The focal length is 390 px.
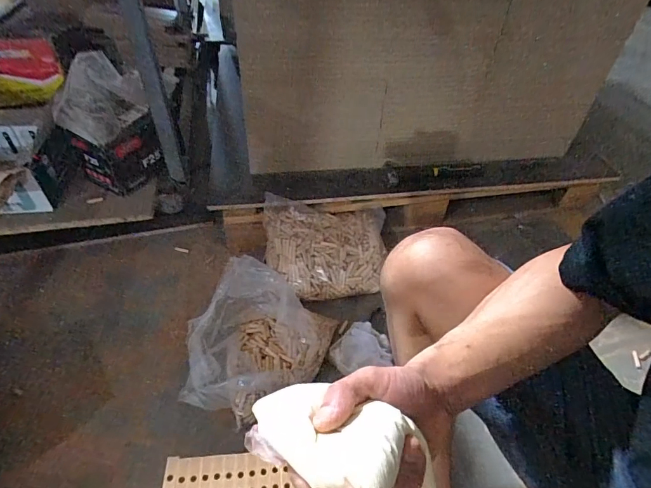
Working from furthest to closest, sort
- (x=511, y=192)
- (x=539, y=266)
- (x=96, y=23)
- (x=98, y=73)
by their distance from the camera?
1. (x=96, y=23)
2. (x=511, y=192)
3. (x=98, y=73)
4. (x=539, y=266)

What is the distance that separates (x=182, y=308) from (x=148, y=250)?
18.4 centimetres

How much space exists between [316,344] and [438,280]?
443 millimetres

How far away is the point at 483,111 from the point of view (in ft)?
3.339

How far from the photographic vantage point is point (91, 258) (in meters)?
0.995

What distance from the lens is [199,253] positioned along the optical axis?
3.468 feet

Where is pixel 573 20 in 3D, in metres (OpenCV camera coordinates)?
(0.549, -0.496, 0.858)

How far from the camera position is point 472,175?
1.047 m

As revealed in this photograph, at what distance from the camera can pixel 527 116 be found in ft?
3.555

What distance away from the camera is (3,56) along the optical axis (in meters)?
1.049

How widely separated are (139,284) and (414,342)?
77.7cm

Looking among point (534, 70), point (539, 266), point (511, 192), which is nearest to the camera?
point (539, 266)

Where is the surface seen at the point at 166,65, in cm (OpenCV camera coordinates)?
(-60.6, -68.1, 147.6)

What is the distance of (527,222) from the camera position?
45.55 inches

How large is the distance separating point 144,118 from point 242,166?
10.13 inches

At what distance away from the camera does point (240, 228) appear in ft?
3.254

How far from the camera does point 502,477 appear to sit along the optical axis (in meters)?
0.657

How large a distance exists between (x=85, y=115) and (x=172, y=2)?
0.833 m

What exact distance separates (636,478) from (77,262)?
3.674ft

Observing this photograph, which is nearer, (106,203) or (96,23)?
(106,203)

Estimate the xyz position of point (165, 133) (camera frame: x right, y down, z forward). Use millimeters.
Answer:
(-392, -271, 946)

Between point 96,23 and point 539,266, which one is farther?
point 96,23

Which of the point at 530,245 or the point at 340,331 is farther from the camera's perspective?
the point at 530,245
